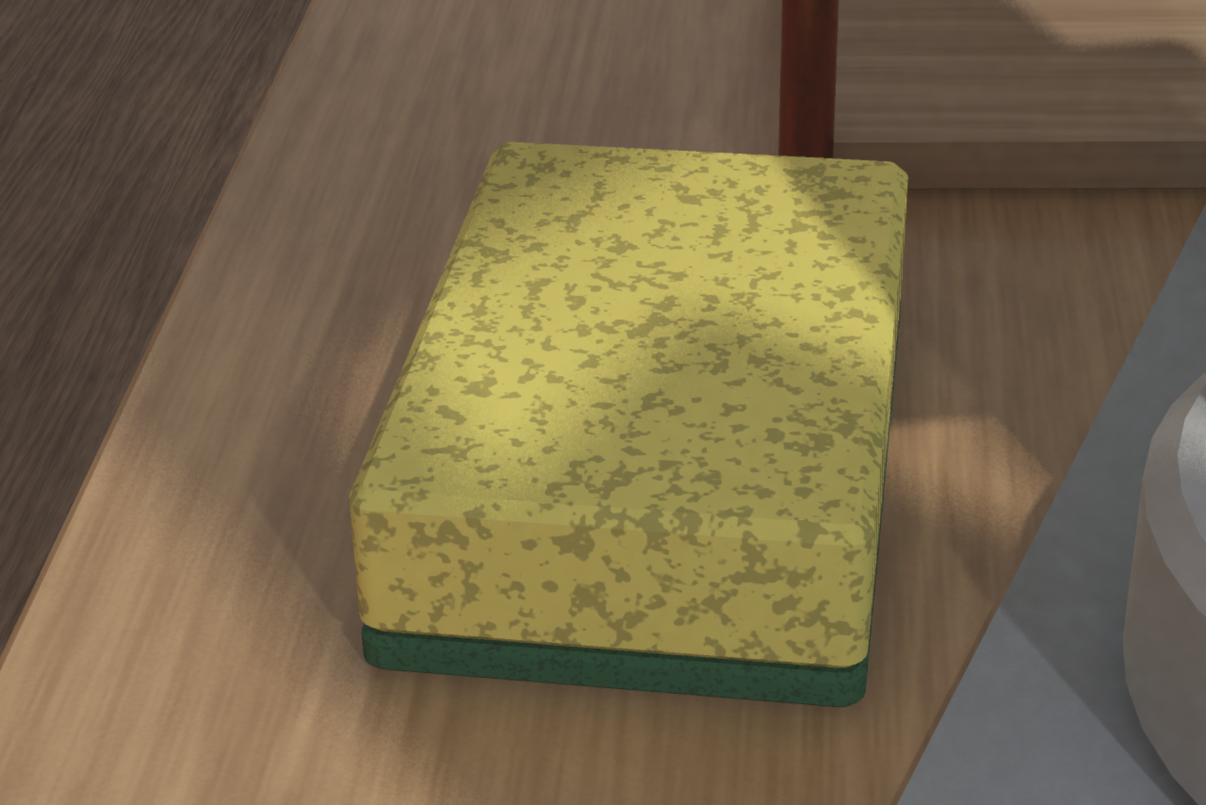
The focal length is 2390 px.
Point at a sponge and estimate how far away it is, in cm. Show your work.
Position in the image: (643, 429)
Edges: (391, 395), (888, 436)
Apparent size = √((888 - 391)² + (436 - 395)²) = 499 px
Physical size ≈ 7.0 cm
Depth = focal length · physical size / apparent size = 2390 · 7.0 / 499 = 33.5 cm
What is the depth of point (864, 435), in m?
0.329
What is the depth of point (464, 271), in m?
0.369
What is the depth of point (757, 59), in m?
0.504
